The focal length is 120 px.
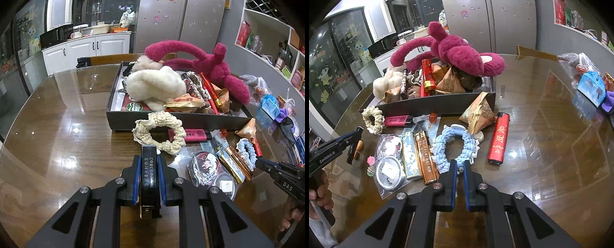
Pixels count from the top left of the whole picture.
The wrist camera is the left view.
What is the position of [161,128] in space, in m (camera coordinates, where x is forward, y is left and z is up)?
(0.182, -0.018, -0.002)

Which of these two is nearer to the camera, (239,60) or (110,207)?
(110,207)

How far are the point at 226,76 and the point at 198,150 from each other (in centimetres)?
18.2

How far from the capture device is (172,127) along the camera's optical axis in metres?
0.152

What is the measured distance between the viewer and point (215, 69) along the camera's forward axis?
21.2cm

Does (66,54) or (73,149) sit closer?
(73,149)

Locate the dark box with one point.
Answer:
[209, 121]

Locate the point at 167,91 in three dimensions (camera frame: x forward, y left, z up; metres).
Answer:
(0.172, -0.027, 0.054)

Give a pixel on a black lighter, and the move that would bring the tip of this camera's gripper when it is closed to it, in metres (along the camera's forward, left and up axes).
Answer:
(149,179), offset (-0.025, 0.000, -0.015)

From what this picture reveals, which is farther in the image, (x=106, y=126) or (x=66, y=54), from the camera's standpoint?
(x=66, y=54)

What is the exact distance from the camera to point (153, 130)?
192 millimetres

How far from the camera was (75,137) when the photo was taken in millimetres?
165

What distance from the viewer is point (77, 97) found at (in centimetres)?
23.3

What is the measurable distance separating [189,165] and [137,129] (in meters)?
0.087

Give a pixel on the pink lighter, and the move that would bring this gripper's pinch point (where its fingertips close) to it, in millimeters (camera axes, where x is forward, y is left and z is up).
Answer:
(194, 134), offset (53, -75, 23)

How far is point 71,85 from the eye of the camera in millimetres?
266

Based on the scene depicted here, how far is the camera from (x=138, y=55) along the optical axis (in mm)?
469

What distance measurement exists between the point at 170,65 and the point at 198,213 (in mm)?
273

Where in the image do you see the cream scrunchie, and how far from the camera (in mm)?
(159, 131), 192 mm

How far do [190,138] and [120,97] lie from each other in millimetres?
157

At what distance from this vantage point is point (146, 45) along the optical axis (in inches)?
37.30

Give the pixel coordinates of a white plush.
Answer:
(154, 86)
